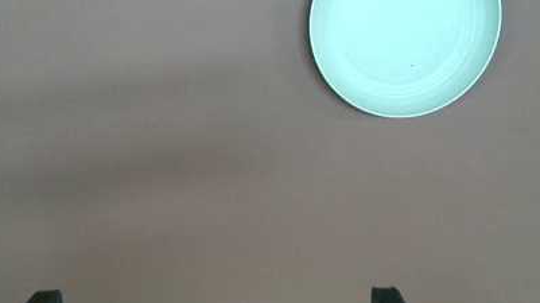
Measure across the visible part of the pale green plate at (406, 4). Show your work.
Actual size ~ 22.1 cm
Opposite edges: (310, 20), (500, 20)
Size in pixels = 500 - 310 = 190 px
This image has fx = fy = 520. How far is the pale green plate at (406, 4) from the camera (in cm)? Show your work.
Depth = focal length * actual size / size in pixels = 520 * 22.1 / 190 = 60.5 cm
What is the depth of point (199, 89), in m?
0.639
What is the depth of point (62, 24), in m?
0.618
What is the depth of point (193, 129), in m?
0.652
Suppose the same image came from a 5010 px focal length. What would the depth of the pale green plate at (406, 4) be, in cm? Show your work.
Depth = focal length * actual size / size in pixels = 5010 * 22.1 / 190 = 582.7 cm
